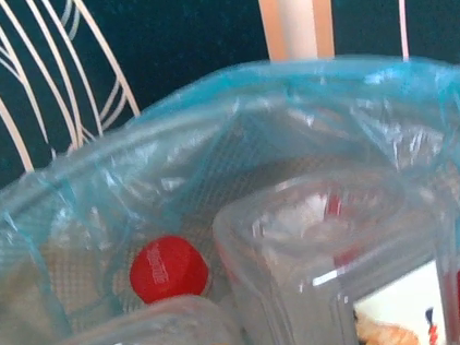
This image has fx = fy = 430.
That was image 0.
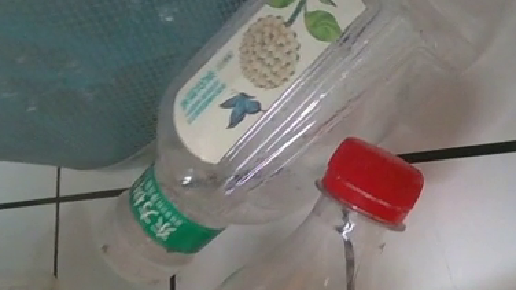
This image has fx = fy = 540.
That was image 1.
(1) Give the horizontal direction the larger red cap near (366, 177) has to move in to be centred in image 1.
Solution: left
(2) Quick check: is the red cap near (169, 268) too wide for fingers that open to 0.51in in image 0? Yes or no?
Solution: Yes
